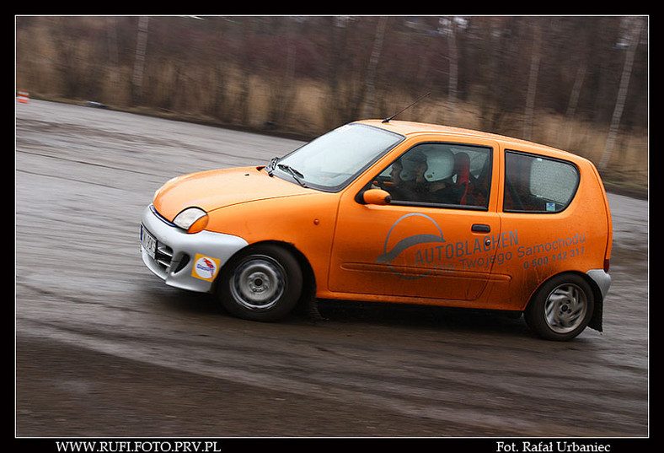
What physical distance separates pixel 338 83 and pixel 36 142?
48.0 feet

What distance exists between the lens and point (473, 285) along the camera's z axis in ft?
23.4

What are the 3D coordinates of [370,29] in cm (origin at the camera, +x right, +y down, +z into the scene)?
(141, -721, 2894)

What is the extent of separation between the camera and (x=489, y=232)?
7.05 meters

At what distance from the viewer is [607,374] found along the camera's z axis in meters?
6.77

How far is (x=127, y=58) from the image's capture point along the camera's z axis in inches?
1137

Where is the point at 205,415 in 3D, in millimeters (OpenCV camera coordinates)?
(-772, 1149, 4797)

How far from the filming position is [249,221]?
6477mm

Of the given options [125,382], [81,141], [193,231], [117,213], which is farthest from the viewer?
[81,141]

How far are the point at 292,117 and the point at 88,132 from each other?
10551mm

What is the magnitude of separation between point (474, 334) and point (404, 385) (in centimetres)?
182

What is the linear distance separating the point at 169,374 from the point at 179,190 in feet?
7.20

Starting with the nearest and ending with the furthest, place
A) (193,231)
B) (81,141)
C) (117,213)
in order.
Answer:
(193,231) → (117,213) → (81,141)

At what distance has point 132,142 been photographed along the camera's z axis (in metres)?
17.1

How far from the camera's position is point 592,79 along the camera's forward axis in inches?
1164

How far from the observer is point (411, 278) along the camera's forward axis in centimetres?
696

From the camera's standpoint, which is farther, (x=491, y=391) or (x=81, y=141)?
(x=81, y=141)

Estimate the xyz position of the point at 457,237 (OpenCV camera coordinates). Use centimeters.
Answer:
(111, 10, 696)

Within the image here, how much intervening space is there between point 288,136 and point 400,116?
430 cm

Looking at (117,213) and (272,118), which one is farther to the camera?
(272,118)

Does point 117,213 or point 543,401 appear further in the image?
point 117,213

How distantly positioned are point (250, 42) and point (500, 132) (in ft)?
32.6

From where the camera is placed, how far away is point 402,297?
22.9ft
